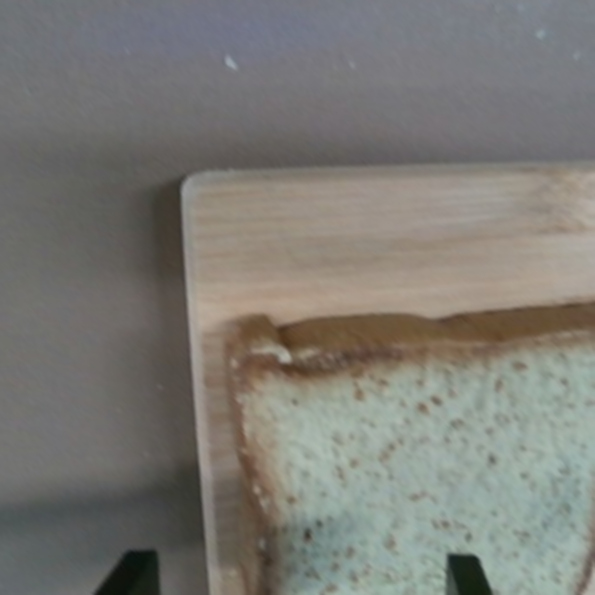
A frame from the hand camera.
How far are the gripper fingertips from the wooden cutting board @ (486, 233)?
0.100 meters away.

